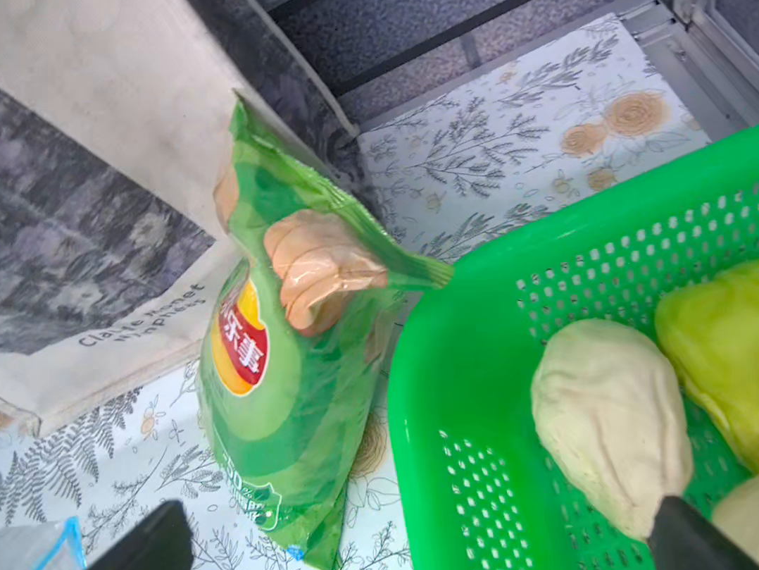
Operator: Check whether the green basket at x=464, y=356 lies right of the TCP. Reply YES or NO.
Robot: YES
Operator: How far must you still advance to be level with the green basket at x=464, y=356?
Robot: Counting only the direction the gripper points, the green basket at x=464, y=356 is ahead of the jaw tips by 125mm.
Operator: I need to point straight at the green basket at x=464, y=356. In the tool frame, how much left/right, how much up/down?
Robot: Aligning the claw with the green basket at x=464, y=356 in the gripper frame takes 23mm right and 58mm down.
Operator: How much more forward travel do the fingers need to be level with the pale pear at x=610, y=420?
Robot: Along the gripper's pointing direction, the pale pear at x=610, y=420 lies ahead of the fingertips by 87mm.
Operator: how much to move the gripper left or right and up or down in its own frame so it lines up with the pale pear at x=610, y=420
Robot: To center the pale pear at x=610, y=420 on the tool axis, the gripper moves 81mm right and 59mm down.
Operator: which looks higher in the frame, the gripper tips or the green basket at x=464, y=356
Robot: The green basket at x=464, y=356 is higher in the frame.
